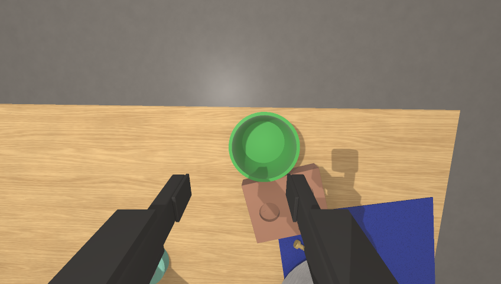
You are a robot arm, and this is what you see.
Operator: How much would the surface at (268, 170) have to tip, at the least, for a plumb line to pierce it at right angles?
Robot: approx. 78°
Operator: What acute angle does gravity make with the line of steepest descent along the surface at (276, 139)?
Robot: approx. 90°
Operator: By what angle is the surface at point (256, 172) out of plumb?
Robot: approx. 8°
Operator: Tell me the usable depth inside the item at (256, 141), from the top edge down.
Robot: approx. 2 in
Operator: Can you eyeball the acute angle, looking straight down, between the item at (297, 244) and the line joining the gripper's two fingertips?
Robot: approx. 32°
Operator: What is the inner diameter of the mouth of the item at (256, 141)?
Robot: approx. 4 in
